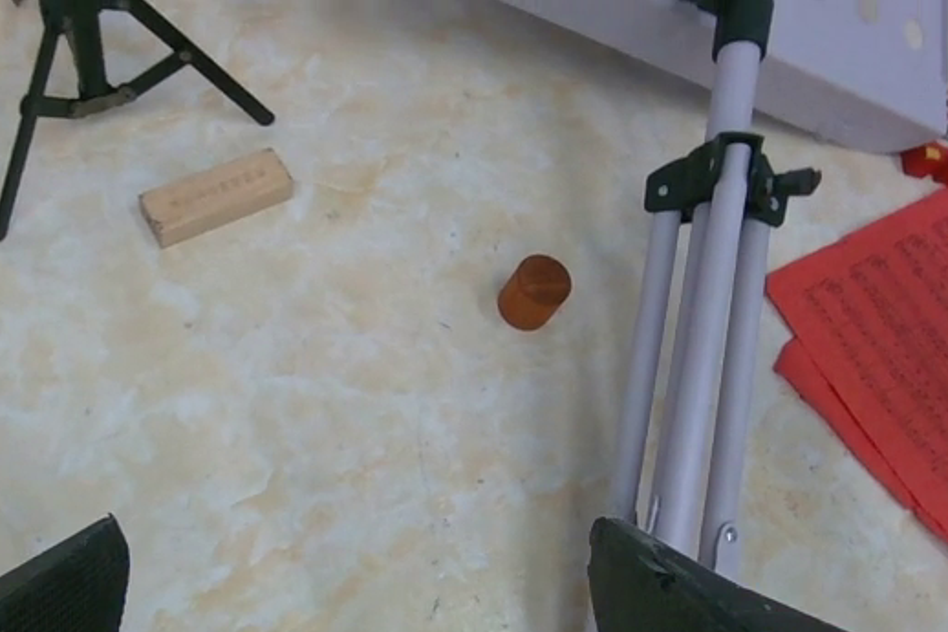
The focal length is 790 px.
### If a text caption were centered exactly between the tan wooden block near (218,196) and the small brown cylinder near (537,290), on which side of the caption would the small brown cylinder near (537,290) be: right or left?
right

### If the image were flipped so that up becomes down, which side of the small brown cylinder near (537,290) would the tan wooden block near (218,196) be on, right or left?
left

